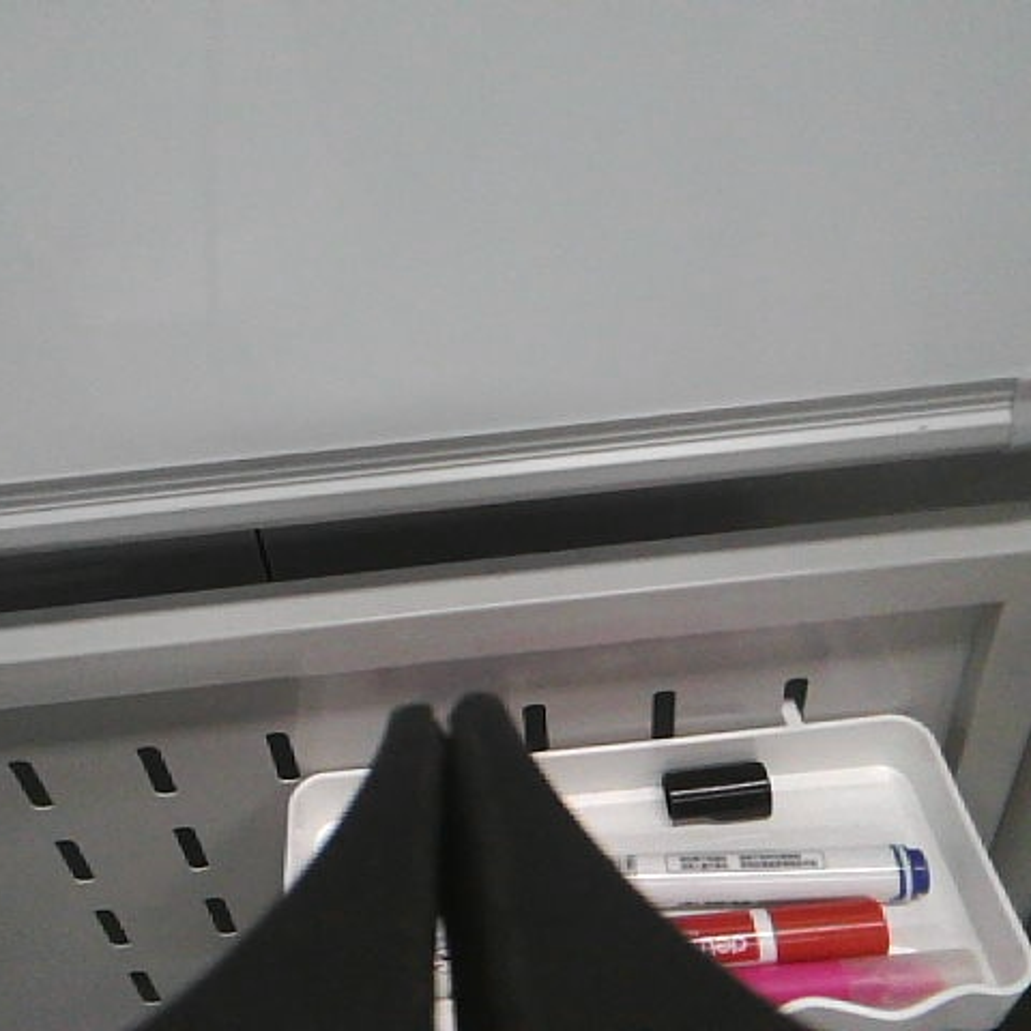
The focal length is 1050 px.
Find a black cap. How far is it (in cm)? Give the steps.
Position in the image: (714, 795)
Endpoints: (665, 796), (770, 790)
Apparent size = √((770 - 665)² + (796 - 790)²) = 105 px
Physical size ≈ 3.2 cm
Distance from the camera = focal length × physical size / apparent size = 1050 × 3.2 / 105 = 32.0 cm
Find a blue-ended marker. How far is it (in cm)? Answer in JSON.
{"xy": [767, 870], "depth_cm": 30.3}
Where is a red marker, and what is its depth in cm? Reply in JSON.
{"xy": [767, 931], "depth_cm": 28.8}
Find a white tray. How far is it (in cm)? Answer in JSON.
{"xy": [961, 825], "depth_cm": 30.5}
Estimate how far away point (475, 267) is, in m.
0.24
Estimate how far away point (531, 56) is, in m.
0.22
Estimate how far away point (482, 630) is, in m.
0.30
